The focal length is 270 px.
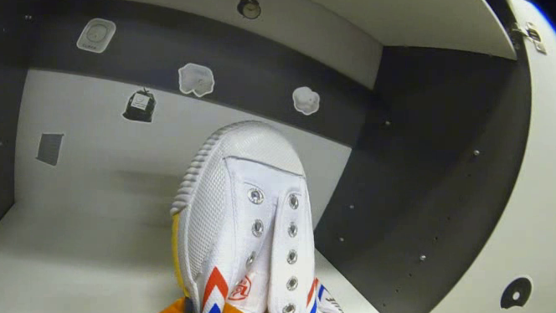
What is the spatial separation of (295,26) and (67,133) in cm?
33.6

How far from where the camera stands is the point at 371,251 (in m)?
0.361

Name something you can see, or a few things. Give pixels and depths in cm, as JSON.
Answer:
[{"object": "shoe", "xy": [246, 217], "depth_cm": 13.8}, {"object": "shelf", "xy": [45, 300], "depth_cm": 12.7}]

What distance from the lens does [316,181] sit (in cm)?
43.6

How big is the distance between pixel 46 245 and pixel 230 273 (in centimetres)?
22.9

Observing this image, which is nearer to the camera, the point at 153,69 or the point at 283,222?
the point at 283,222

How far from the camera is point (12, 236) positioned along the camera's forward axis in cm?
16.7

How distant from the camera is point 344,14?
0.369 meters

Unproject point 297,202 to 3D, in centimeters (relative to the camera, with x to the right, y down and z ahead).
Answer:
(1.3, 3.1, 16.3)

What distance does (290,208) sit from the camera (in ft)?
0.517

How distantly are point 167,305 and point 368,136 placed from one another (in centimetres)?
39.5

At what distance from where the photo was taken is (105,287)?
180 millimetres

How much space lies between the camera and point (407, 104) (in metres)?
0.378

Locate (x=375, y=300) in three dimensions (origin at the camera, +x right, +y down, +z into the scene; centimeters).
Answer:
(15.6, 22.0, 31.5)

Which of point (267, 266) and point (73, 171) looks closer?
point (267, 266)

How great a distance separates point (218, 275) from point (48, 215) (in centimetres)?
28.4

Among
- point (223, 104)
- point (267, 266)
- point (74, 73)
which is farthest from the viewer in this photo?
point (223, 104)

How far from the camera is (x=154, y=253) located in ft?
0.879
